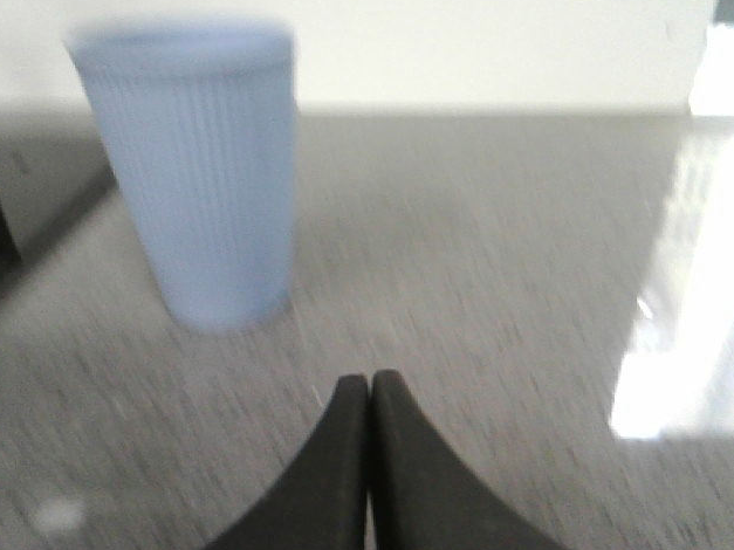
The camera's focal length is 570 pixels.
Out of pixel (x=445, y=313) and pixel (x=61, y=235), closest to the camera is pixel (x=445, y=313).
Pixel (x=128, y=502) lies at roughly 18 centimeters from the camera.
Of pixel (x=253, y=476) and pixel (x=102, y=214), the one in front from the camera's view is pixel (x=253, y=476).
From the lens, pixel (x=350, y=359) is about 24 centimeters away.
